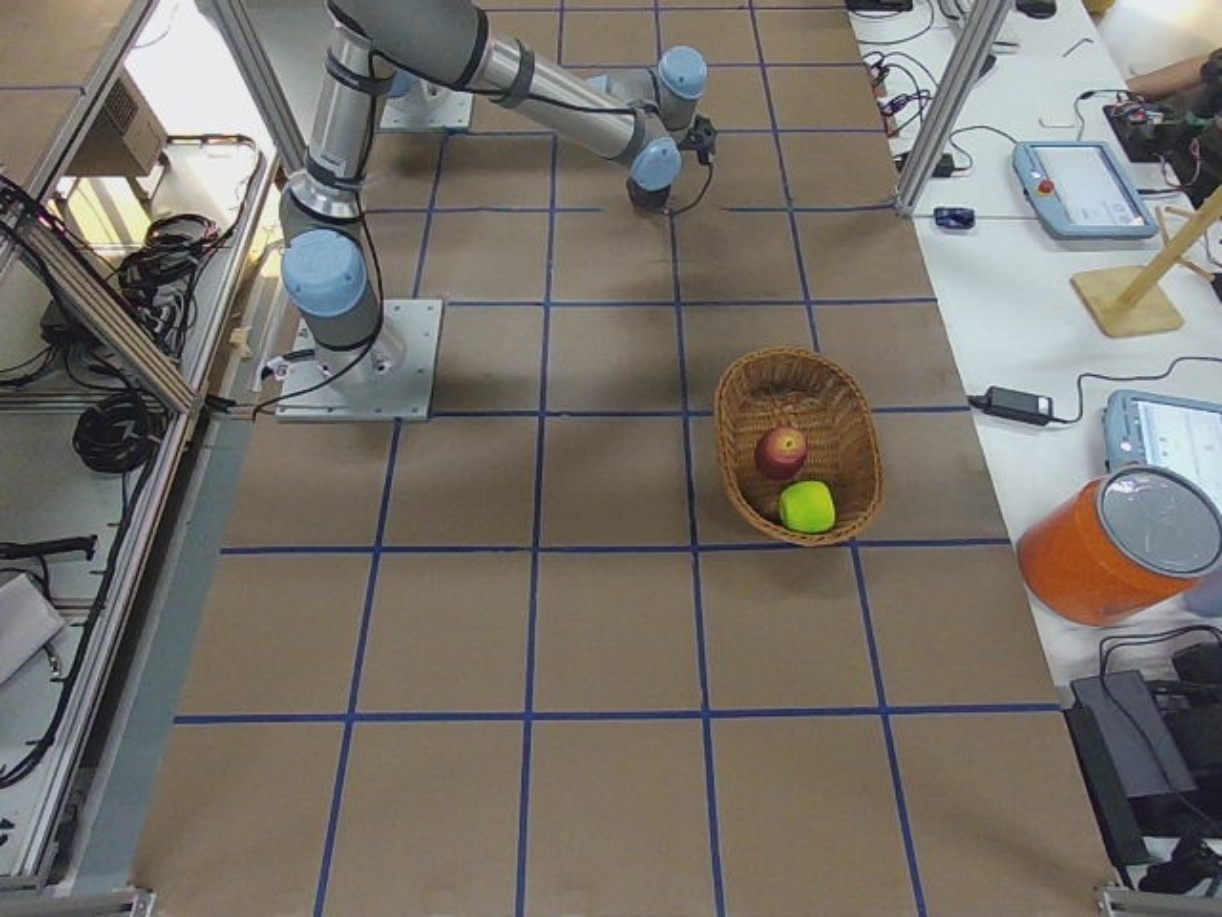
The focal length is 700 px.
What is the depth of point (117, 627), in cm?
169.0
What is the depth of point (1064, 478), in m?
1.202
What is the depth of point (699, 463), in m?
1.136
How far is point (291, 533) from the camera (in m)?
1.078
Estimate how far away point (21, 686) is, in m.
1.603
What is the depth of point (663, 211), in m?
1.365
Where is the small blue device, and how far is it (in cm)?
(944, 216), 149.4 cm
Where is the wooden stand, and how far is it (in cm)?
(1125, 300), 137.1 cm
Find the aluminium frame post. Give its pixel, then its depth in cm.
(978, 41), 110.2 cm
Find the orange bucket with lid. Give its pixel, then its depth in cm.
(1125, 541), 92.1 cm
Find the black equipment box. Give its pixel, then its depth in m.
(1150, 753), 0.901 m
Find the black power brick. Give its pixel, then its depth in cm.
(997, 400), 126.1 cm
